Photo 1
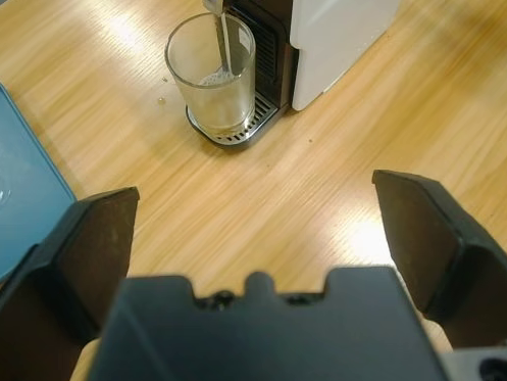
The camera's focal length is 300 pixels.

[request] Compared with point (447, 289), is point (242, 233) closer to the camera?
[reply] No
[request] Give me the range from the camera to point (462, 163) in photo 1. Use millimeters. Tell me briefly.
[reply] Somewhere near 326 millimeters.
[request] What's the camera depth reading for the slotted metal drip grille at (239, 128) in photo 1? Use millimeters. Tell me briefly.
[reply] It's 317 millimeters away.
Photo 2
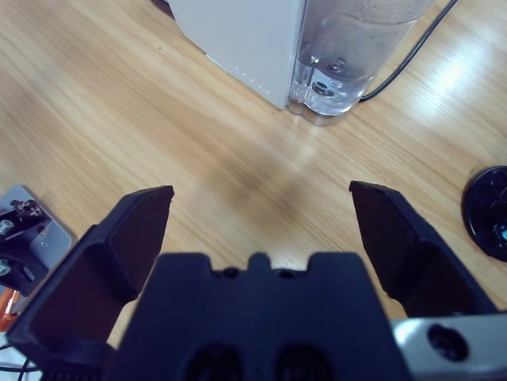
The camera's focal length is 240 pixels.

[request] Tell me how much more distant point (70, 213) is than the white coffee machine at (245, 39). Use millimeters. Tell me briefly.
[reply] 50 millimeters, approximately.
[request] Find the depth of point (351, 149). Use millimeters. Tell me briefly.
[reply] Point (351, 149) sits about 281 millimeters away.
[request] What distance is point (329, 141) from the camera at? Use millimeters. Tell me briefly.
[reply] Roughly 284 millimeters.
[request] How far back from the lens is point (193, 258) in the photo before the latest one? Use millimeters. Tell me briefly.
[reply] Estimated at 301 millimeters.
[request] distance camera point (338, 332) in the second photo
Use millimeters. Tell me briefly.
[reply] Depth: 43 millimeters.
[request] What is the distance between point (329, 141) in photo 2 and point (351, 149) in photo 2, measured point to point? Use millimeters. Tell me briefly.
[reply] Looks like 29 millimeters.
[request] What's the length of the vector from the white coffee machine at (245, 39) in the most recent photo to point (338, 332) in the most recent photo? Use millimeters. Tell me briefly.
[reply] I get 256 millimeters.
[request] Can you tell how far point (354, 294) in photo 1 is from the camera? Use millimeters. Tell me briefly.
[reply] Roughly 52 millimeters.
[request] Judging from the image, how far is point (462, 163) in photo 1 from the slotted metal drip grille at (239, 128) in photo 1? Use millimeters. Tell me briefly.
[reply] ~242 millimeters
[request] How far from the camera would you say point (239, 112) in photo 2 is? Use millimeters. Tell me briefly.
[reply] Roughly 292 millimeters.
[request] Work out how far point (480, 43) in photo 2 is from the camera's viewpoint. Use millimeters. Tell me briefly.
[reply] Maybe 301 millimeters.
